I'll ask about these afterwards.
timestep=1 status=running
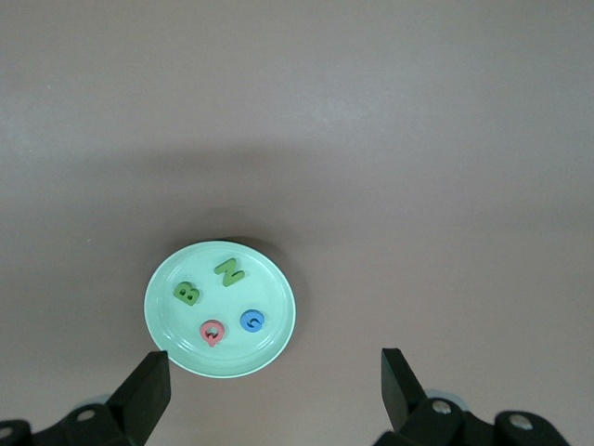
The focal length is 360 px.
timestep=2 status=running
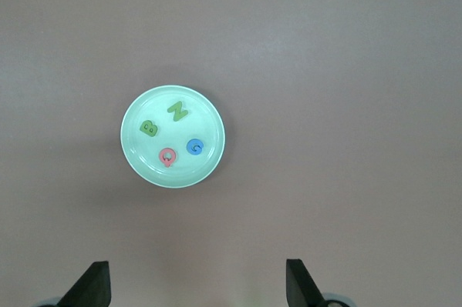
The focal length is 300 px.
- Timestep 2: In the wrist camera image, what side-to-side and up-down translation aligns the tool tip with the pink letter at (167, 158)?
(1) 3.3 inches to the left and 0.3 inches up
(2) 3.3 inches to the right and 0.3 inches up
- 1
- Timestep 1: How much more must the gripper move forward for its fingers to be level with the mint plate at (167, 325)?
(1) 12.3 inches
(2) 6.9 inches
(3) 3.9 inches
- 1
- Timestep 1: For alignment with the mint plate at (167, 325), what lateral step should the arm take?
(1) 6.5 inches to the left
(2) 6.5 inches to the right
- 1
